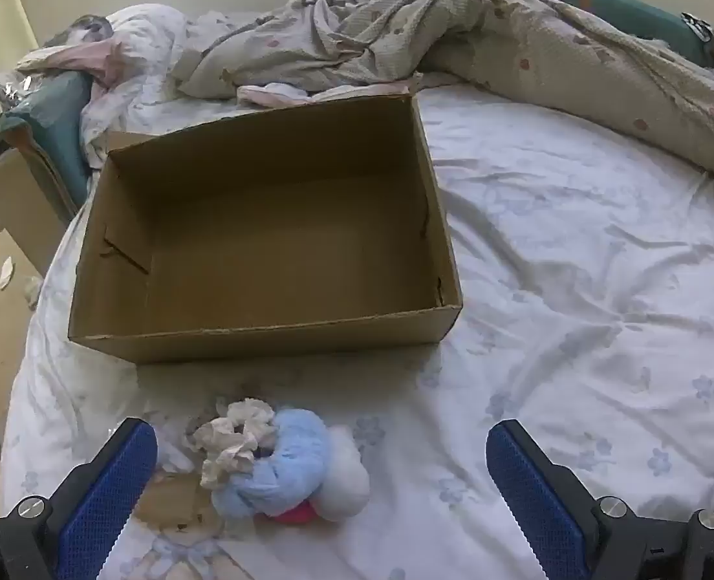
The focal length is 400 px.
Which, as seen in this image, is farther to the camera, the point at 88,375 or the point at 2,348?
the point at 2,348

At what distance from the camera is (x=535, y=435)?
9.96 inches

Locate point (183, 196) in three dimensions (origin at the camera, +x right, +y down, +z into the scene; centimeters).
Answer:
(-18.2, -10.2, 38.7)

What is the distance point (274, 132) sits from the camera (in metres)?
0.322

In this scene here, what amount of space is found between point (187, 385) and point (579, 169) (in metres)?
0.527

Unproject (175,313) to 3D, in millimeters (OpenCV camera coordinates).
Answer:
(-172, 22, 350)

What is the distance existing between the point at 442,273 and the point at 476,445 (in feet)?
0.402

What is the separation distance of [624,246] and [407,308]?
246mm

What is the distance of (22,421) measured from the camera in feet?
0.936

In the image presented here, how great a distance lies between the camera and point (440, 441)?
0.261 metres

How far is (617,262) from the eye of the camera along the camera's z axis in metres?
0.334

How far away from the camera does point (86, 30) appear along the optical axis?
72.2cm

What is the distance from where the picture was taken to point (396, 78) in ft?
2.318

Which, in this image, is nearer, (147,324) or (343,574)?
(343,574)

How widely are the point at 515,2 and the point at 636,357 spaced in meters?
0.595

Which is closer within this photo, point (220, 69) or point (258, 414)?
point (258, 414)

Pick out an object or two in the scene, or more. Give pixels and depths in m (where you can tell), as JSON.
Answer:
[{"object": "cream lace scrunchie", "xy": [233, 438]}, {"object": "fluffy blue scrunchie", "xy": [285, 460], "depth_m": 0.199}, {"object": "open cardboard box", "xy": [262, 224], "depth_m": 0.379}, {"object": "white puff", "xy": [346, 473], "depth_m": 0.204}, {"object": "white bedsheet", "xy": [586, 315], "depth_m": 0.304}, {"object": "rumpled quilt", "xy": [456, 30], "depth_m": 0.644}]

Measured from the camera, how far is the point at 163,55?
94.4 cm
